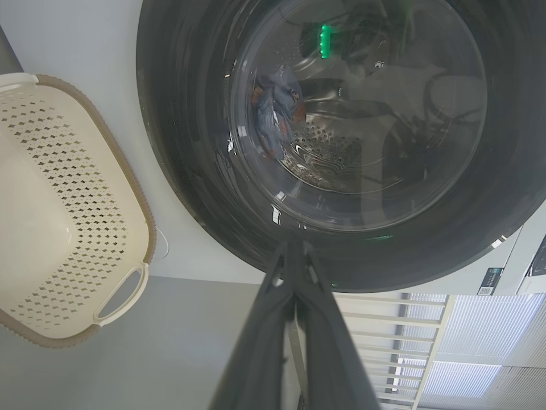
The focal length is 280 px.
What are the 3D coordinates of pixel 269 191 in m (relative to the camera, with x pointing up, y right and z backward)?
(0.019, -0.003, -0.405)

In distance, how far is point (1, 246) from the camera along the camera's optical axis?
408 millimetres

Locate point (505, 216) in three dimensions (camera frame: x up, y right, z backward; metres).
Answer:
(-0.013, 0.262, -0.280)

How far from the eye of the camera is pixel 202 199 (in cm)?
38.3

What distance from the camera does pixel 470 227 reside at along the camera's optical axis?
12.35 inches

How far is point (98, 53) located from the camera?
358 mm

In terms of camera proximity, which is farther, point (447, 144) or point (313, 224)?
point (313, 224)

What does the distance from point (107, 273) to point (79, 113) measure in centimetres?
24.3

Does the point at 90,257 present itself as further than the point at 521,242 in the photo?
Yes

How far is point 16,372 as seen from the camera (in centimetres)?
40.4

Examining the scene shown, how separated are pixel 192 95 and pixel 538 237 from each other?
0.474 meters

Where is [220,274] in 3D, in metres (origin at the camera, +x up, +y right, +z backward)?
(-0.132, -0.095, -0.535)

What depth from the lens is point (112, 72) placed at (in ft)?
1.202

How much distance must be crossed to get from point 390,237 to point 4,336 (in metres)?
0.545

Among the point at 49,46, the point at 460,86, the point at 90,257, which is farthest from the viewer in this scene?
the point at 90,257

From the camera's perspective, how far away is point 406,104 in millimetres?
321

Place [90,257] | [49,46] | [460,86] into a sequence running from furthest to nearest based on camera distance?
[90,257]
[49,46]
[460,86]

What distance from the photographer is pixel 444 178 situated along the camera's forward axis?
0.319 meters

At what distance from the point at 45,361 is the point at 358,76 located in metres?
0.614

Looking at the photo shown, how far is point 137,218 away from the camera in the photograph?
47.6cm

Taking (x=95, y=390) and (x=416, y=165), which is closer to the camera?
(x=416, y=165)

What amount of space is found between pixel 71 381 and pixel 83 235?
0.798 feet

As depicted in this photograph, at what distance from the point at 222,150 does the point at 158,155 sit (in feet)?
0.272
